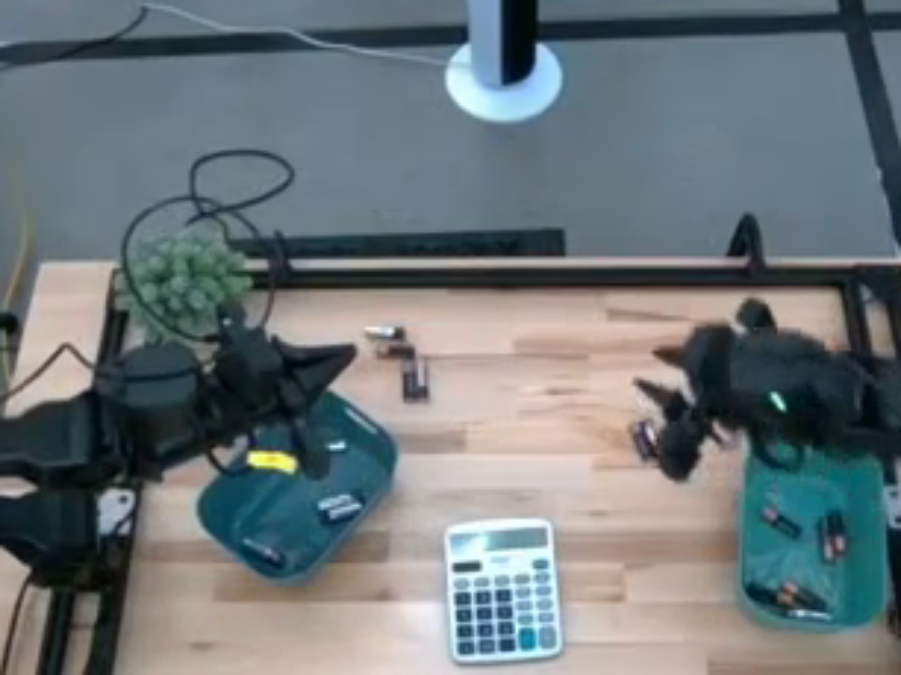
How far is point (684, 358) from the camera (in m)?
0.798
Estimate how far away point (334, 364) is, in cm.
85.6
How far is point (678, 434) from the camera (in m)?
0.819
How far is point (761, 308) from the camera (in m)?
0.852
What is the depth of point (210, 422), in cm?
79.7
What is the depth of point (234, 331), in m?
0.775
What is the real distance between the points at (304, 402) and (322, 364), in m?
0.045
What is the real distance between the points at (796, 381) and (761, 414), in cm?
9.7
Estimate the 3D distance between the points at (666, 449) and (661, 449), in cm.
0.5
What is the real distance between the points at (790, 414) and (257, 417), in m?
0.446
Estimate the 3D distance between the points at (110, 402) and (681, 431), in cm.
47.1
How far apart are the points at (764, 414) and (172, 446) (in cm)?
49.9
